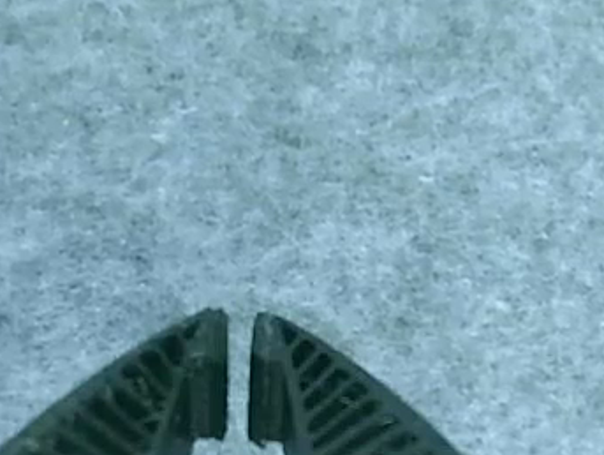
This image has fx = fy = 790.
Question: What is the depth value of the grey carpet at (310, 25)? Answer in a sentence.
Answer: Seen from the camera, the grey carpet at (310, 25) lies at a depth of 15.0 cm.

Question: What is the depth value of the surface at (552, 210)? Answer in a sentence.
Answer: Seen from the camera, the surface at (552, 210) lies at a depth of 15.6 cm.

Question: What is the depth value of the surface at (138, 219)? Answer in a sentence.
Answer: Seen from the camera, the surface at (138, 219) lies at a depth of 14.5 cm.

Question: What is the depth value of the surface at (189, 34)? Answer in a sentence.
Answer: Seen from the camera, the surface at (189, 34) lies at a depth of 14.7 cm.

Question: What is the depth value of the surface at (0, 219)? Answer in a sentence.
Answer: Seen from the camera, the surface at (0, 219) lies at a depth of 14.2 cm.

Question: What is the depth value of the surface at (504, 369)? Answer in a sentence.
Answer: Seen from the camera, the surface at (504, 369) lies at a depth of 15.3 cm.

